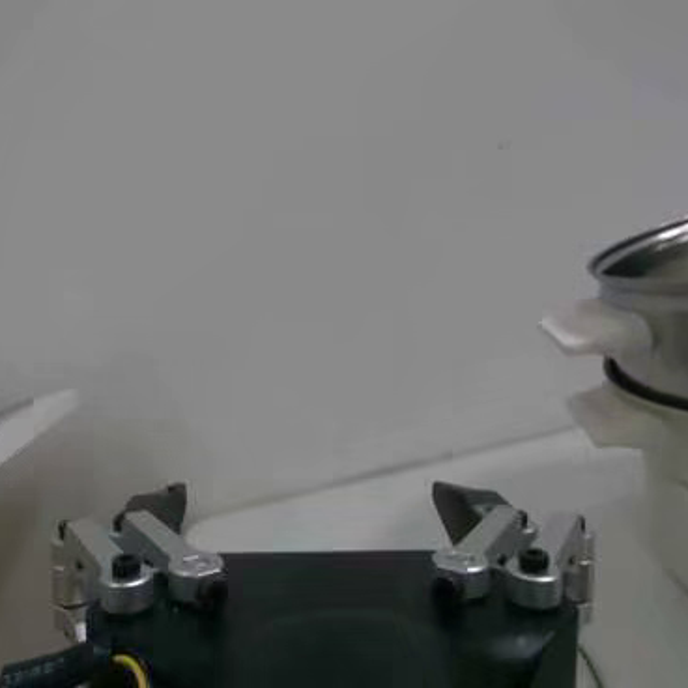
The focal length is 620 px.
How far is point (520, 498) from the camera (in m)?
0.58
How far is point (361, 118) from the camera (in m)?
0.66
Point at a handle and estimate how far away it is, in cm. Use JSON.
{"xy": [602, 329], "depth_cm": 35.8}
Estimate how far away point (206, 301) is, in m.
0.72
